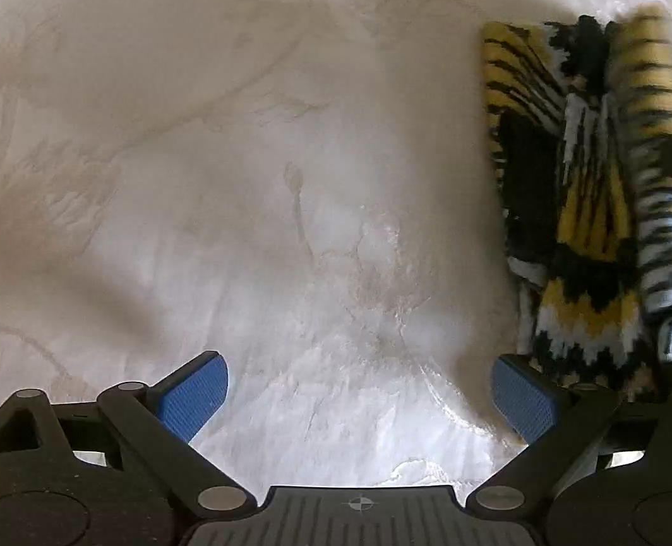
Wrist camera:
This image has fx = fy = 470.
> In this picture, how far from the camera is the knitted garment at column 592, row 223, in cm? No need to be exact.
19 centimetres
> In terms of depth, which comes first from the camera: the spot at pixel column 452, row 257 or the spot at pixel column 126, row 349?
the spot at pixel column 126, row 349
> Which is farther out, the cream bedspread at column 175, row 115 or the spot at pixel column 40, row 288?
the cream bedspread at column 175, row 115
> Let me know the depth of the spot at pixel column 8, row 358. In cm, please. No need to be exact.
15 centimetres
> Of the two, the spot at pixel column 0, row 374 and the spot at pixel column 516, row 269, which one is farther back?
the spot at pixel column 516, row 269
